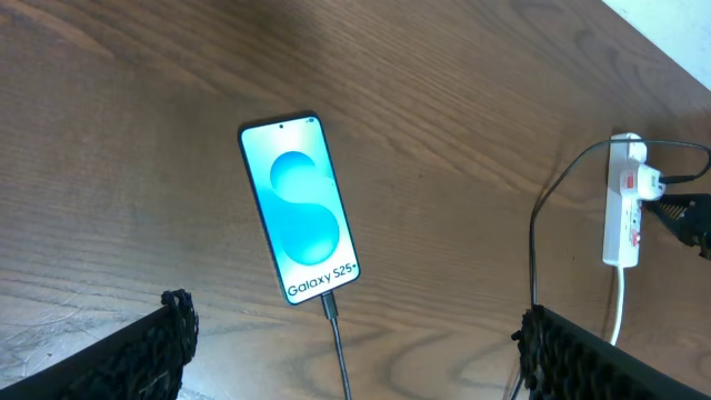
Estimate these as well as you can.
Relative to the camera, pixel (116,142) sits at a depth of 260 mm.
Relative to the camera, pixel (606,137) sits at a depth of 561 mm.
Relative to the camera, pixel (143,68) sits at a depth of 270 mm.
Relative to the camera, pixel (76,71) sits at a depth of 250 mm.
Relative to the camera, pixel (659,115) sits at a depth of 646 mm.
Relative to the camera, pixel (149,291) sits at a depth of 267 mm.
